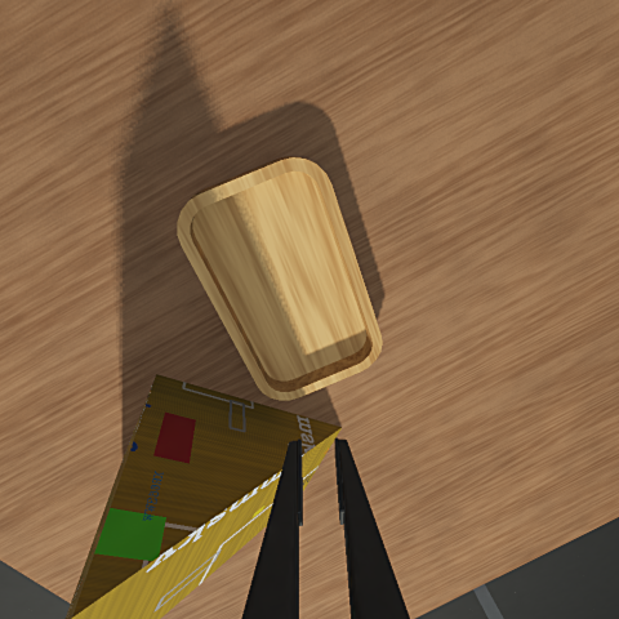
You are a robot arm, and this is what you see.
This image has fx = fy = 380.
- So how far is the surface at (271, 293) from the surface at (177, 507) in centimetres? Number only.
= 11.1
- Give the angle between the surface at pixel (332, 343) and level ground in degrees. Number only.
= 0
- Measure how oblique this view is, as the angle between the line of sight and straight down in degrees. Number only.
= 26
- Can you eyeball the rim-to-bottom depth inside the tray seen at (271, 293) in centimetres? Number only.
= 1.2
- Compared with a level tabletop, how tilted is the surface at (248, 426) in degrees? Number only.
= 90
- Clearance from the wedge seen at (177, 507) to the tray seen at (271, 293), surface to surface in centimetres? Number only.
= 1.8
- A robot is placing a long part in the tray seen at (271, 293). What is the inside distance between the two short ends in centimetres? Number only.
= 11.5
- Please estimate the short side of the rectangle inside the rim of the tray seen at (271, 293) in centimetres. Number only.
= 6.6
